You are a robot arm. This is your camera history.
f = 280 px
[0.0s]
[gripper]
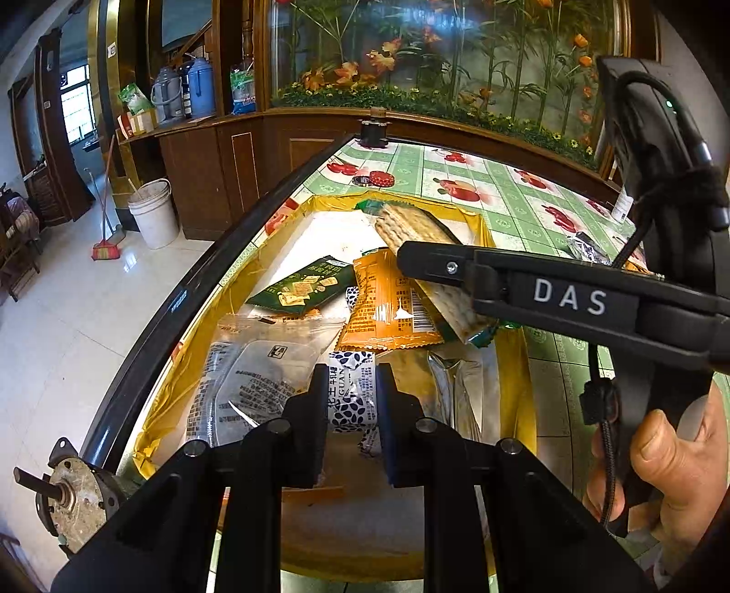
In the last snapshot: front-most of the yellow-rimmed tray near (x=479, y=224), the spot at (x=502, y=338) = The spot at (x=502, y=338)
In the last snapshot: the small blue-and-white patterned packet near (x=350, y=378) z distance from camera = 11.3 centimeters
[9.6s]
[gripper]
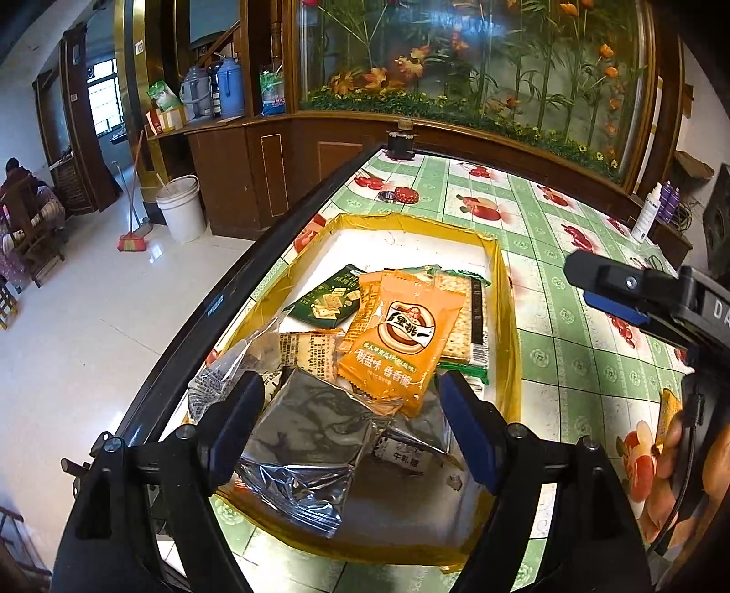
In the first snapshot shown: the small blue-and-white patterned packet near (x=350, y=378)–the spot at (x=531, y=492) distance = 8.2 centimeters
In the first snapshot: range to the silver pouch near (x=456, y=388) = 14.9 centimeters
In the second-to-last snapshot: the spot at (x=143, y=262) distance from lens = 143.0 centimeters
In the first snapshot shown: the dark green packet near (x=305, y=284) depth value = 21.0 centimeters
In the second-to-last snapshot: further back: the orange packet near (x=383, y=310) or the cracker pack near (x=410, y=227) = The orange packet
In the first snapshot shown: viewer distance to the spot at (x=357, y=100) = 106.5 centimeters
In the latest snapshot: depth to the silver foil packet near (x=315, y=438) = 13.1 centimeters
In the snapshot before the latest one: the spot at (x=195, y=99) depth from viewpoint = 104.0 centimeters
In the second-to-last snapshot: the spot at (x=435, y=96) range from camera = 101.4 centimeters
